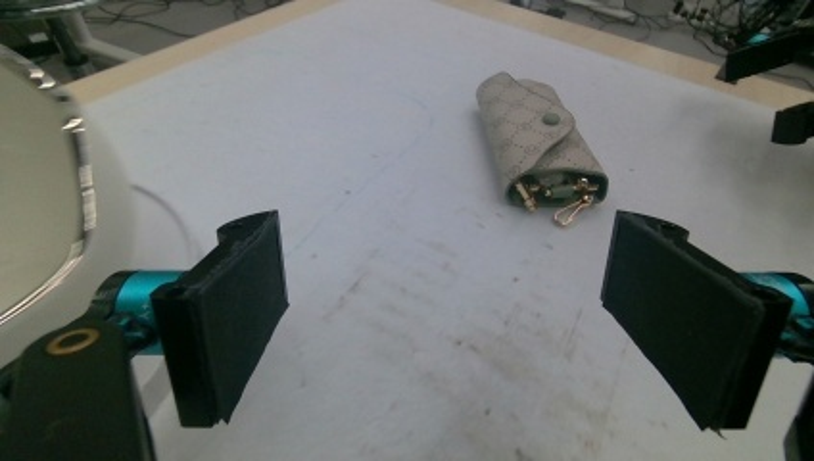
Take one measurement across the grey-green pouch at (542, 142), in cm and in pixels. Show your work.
True size ≈ 5.2 cm
Opposite edges: (497, 168), (574, 125)
Apparent size = √((574 - 497)² + (168 - 125)²) = 88 px
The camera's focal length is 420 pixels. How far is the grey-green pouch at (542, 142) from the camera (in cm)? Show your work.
Distance from the camera = focal length · true size / apparent size = 420 · 5.2 / 88 = 24.8 cm
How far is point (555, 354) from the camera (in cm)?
18.3
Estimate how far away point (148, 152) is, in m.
0.253
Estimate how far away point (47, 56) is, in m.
1.541
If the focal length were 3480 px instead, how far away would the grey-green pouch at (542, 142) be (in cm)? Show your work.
Distance from the camera = focal length · true size / apparent size = 3480 · 5.2 / 88 = 205.6 cm
